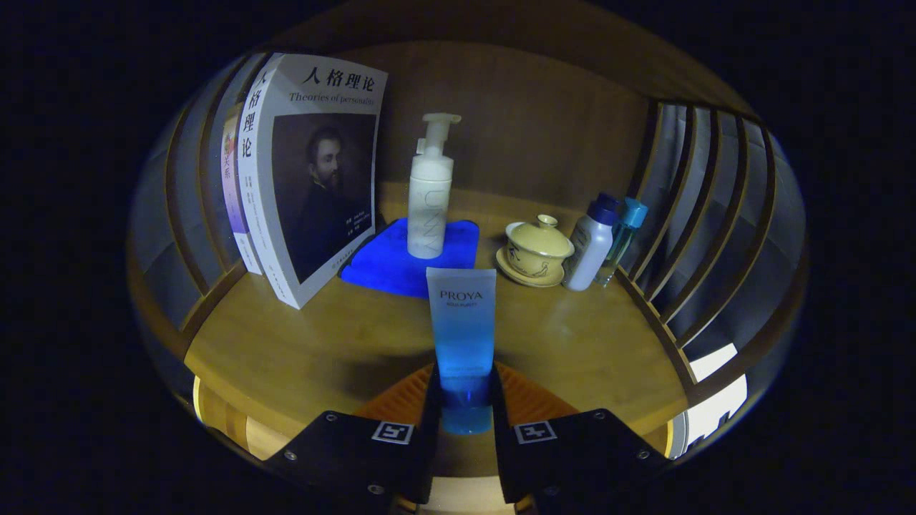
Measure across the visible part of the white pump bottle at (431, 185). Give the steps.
True size ≈ 3.9 cm
Edges: (409, 182), (451, 188)
Apparent size = √((451 − 409)² + (188 − 182)²) = 42 px
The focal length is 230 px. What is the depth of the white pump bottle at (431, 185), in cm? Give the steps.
Depth = focal length × true size ÷ apparent size = 230 × 3.9 ÷ 42 = 21.4 cm
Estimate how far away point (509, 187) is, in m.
0.302
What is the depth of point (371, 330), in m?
0.179
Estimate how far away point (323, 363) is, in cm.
14.1
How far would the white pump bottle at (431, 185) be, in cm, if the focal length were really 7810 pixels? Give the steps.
Depth = focal length × true size ÷ apparent size = 7810 × 3.9 ÷ 42 = 725.2 cm
